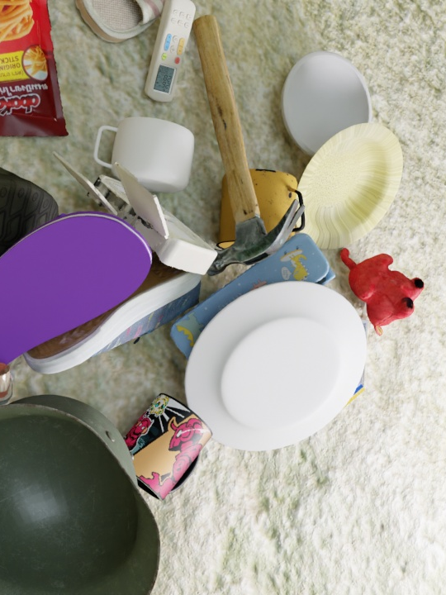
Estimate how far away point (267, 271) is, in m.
0.904
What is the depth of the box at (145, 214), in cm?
82.1
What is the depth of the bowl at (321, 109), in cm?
105.0
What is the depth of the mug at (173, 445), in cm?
91.4
